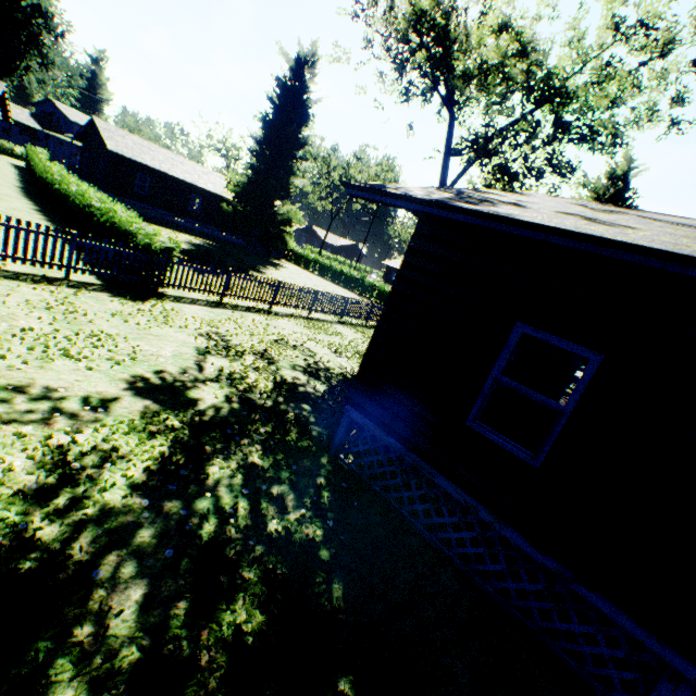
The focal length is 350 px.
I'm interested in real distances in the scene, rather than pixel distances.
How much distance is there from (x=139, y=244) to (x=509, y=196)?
11343 millimetres

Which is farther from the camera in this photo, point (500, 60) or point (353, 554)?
point (500, 60)

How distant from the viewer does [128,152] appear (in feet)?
98.0

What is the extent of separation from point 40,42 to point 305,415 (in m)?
47.8

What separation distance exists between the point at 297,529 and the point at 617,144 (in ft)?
66.6

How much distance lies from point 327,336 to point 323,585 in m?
11.7

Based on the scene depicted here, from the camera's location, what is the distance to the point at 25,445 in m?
4.34

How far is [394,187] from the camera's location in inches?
199

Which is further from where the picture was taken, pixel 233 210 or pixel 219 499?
pixel 233 210

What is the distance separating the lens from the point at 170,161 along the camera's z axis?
34281 millimetres

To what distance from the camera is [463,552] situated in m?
5.41

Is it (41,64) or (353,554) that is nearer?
(353,554)

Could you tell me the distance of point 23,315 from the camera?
734 centimetres

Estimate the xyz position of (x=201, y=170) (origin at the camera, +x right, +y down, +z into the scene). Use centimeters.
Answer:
(-1601, -1946, 3809)

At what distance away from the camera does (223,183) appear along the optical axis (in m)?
39.2

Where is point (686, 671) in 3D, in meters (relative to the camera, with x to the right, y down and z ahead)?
(3.34, 3.19, 3.43)

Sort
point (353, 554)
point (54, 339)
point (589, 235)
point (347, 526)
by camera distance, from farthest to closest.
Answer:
point (54, 339)
point (347, 526)
point (353, 554)
point (589, 235)

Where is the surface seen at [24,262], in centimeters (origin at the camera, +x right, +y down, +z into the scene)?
(-892, -235, 959)

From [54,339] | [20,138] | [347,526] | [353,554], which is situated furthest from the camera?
[20,138]

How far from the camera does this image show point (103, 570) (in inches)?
132

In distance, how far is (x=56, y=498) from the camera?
12.6 ft

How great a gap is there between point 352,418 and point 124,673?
4124mm

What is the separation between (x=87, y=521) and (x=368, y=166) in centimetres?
6233
